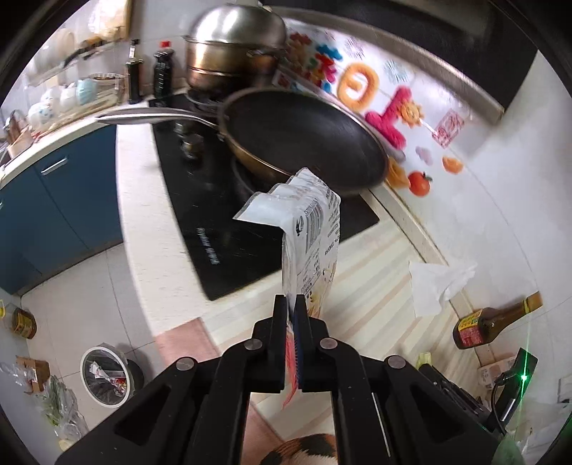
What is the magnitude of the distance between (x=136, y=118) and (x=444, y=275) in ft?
2.108

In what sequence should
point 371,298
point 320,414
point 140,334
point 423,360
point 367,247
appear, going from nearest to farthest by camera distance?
1. point 423,360
2. point 320,414
3. point 371,298
4. point 367,247
5. point 140,334

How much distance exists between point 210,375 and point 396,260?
450mm

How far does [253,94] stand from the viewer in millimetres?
365

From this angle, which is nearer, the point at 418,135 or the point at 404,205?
the point at 418,135

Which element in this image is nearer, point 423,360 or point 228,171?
point 423,360

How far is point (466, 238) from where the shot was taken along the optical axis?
1.178 ft

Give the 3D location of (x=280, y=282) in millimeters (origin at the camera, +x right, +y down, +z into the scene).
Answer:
(-12, 60, 336)

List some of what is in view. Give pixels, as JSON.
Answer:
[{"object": "wrapper", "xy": [315, 229]}]

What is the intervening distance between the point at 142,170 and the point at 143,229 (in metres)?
0.164

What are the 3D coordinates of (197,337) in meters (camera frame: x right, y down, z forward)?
(-0.124, 0.129, 0.262)

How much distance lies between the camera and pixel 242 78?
451mm

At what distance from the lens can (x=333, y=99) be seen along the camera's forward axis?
512 mm

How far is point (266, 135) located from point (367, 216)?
27.9 cm

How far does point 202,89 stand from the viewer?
459 millimetres

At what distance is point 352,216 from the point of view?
0.456 m

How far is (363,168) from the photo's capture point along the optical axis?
0.366 metres

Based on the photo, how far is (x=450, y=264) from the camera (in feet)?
1.339
